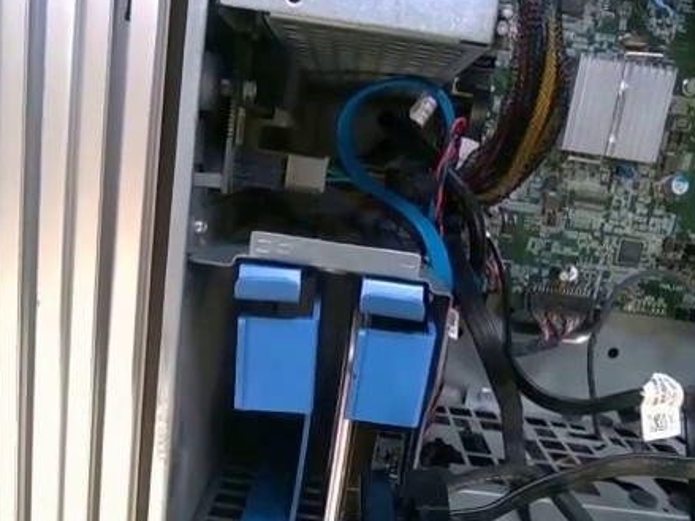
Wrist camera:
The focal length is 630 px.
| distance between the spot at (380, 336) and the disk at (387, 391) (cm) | 1.6 |
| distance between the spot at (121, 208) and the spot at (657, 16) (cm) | 26.5 |
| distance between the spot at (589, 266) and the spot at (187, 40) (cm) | 22.5 |
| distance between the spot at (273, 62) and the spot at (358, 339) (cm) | 8.2 |
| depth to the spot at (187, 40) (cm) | 14.1 |
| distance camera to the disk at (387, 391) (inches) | 6.6 |
